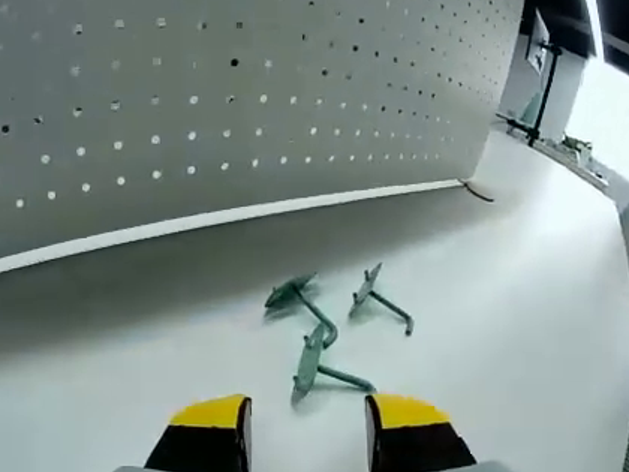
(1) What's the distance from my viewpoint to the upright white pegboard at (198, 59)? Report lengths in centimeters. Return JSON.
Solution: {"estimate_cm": 17.1}
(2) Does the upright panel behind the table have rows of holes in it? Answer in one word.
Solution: Yes
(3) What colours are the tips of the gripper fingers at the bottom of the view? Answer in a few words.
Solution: Yellow and black
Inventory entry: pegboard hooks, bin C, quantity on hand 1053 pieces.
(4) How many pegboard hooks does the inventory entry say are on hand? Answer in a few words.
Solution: 1053 pieces
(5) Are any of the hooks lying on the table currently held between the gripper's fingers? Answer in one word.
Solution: No
